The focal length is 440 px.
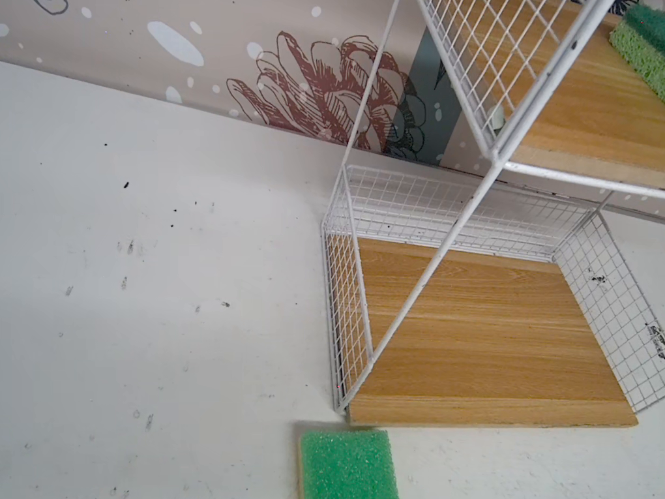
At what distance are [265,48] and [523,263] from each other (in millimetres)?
387

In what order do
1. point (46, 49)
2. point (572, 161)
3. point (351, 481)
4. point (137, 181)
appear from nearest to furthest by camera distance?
point (572, 161), point (351, 481), point (137, 181), point (46, 49)

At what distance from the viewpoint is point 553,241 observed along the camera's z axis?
581mm

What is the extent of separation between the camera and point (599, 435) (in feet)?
1.31

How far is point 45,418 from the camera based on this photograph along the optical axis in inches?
11.53

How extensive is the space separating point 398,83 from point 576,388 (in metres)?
0.39

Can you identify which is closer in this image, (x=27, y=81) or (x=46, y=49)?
(x=27, y=81)

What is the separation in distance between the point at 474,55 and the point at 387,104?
0.39 metres

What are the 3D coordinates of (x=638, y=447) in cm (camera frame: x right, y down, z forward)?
(29.4, 17.8, 40.3)

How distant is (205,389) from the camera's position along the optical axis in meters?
0.33

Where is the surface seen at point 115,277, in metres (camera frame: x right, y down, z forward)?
(-0.182, 0.023, 0.374)

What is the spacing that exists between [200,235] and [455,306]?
0.26m

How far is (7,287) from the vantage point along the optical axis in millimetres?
345

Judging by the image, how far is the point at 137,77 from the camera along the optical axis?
21.98 inches

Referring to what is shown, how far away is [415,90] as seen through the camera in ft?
1.92

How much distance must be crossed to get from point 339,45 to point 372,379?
379 millimetres

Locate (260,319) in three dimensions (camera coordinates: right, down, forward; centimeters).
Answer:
(-6.3, 5.9, 38.4)

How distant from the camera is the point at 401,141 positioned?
24.77 inches

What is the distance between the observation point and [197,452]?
0.994ft

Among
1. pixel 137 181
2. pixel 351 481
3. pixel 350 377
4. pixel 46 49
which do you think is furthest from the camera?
pixel 46 49

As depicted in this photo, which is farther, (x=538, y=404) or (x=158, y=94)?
(x=158, y=94)

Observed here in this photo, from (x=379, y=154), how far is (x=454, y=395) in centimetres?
36.5

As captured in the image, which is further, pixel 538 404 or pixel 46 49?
pixel 46 49
